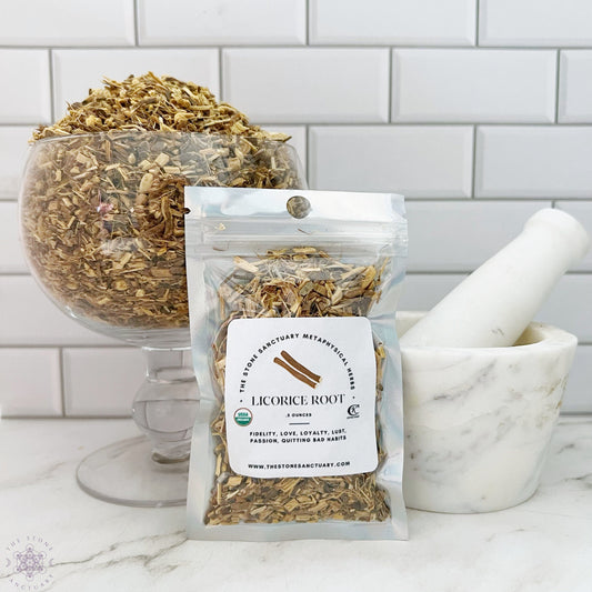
<question>The clear plastic resealable pouch: how wide? Report lengths in centimeters. Number only.</question>
<answer>9.4</answer>
<question>Tell me if the clear glass goblet would slide into a 6.1 centimeters opening without touching the sides.</question>
<answer>No.</answer>
<question>Where along the depth axis is the clear glass goblet, counting from the camera? Report lengths in centimeters. Number only.</question>
<answer>44.6</answer>
